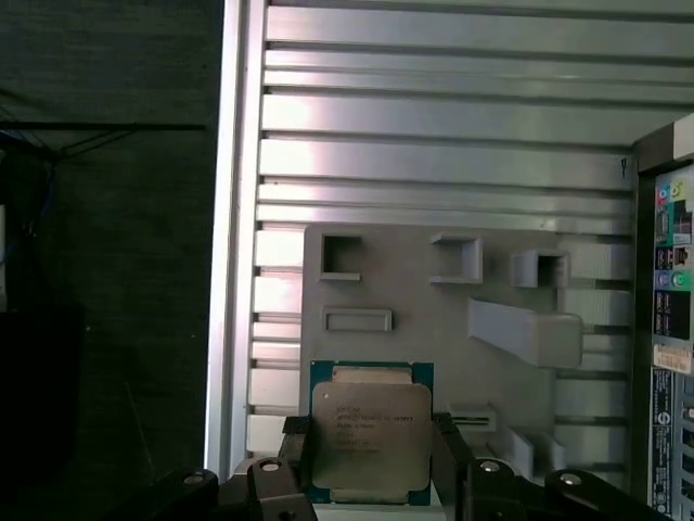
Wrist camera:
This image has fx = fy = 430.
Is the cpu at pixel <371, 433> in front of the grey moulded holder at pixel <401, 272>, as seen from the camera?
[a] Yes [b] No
[a]
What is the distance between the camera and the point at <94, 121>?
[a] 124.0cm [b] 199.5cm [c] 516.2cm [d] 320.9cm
[a]
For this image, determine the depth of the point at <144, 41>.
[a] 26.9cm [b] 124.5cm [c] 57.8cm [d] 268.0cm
[b]
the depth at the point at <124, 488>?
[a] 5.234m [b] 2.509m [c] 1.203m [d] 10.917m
[c]
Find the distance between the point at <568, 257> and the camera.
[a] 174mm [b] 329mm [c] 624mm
[b]
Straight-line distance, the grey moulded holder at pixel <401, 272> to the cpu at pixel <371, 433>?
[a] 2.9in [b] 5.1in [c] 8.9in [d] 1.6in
[c]
